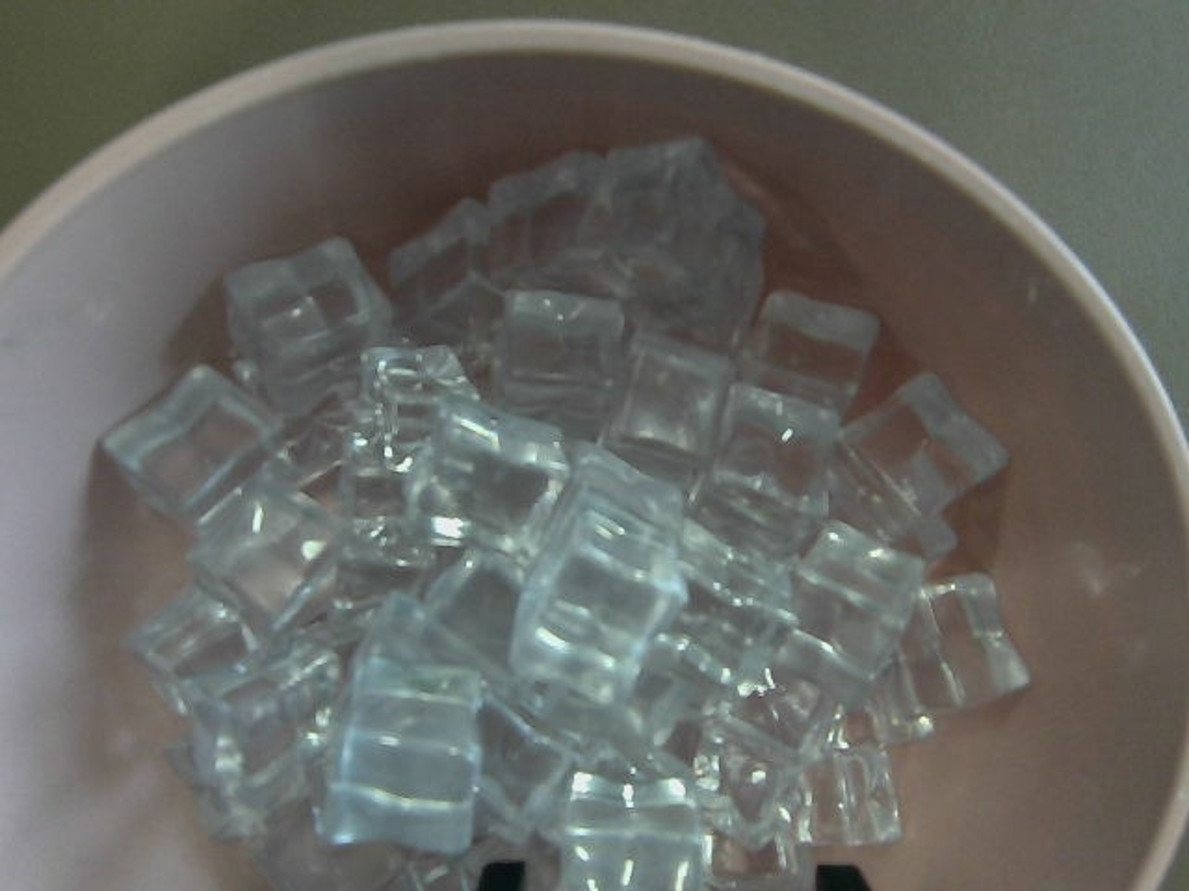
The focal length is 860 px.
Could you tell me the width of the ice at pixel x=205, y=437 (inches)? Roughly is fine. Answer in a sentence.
The width across the ice at pixel x=205, y=437 works out to 1 in.

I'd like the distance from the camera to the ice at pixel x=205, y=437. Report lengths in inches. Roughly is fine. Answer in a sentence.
The depth at the ice at pixel x=205, y=437 is 6 in.

